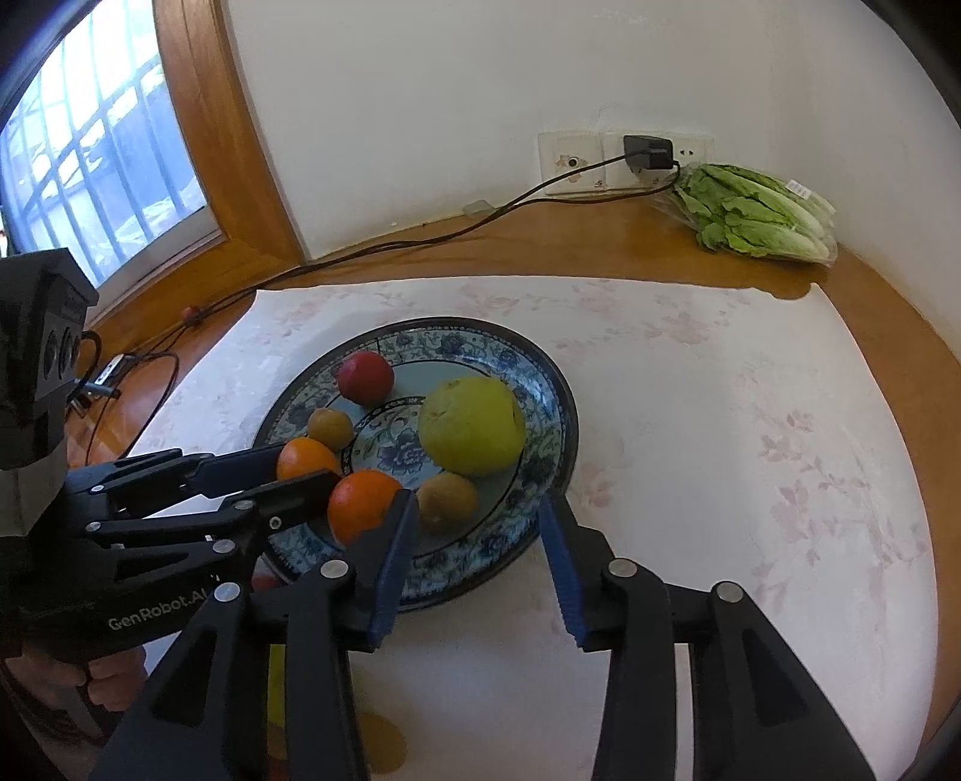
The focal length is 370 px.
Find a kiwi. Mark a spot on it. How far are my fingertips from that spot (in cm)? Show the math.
Where the fingertips would meet: at (482, 506), depth ≈ 12.9 cm
Kiwi: at (448, 500), depth ≈ 14.1 cm
Forward = object depth - fingertip depth = 14.1 - 12.9 = 1.2 cm
Right of the fingertips ≈ -1.3 cm
Down from the fingertips ≈ 0.1 cm
Distance = sqrt(forward^2 + right^2 + down^2) = sqrt(1.2^2 + (-1.3)^2 + 0.1^2) = 1.8 cm
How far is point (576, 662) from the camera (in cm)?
10.9
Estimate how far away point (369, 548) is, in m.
0.087
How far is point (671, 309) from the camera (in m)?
0.233
